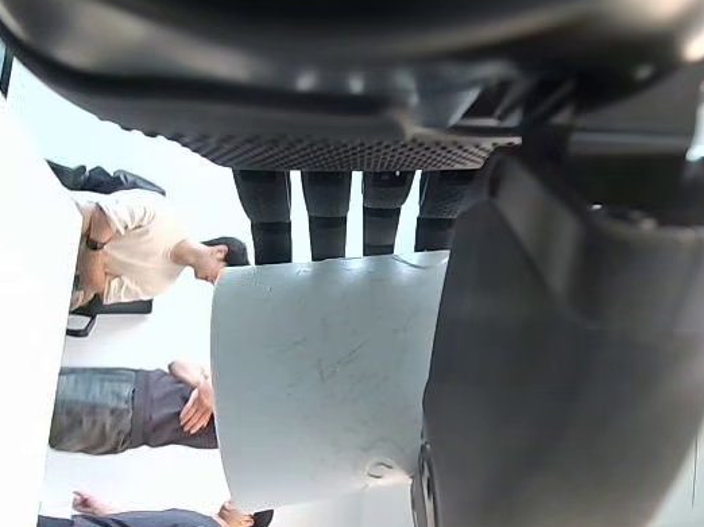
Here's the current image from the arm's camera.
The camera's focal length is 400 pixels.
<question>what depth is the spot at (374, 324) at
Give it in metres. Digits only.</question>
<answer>0.098</answer>
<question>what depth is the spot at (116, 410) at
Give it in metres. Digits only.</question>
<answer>1.153</answer>
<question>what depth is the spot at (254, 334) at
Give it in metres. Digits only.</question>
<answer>0.097</answer>
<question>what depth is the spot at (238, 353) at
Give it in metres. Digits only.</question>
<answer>0.095</answer>
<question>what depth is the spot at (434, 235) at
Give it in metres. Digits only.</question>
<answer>0.129</answer>
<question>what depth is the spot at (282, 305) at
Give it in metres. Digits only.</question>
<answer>0.101</answer>
